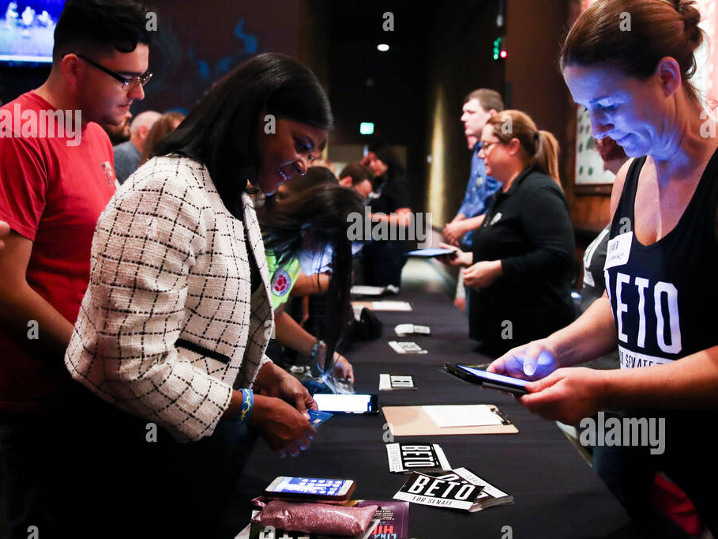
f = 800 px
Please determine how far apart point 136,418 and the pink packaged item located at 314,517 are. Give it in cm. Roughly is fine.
Approximately 33 centimetres
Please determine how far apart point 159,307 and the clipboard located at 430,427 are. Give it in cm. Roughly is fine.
Approximately 80 centimetres
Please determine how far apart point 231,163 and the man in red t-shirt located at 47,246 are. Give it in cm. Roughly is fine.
Approximately 58 centimetres
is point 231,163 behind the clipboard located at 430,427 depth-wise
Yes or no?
No
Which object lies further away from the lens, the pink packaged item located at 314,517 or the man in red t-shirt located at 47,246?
The man in red t-shirt
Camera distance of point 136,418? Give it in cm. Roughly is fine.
Approximately 126 centimetres
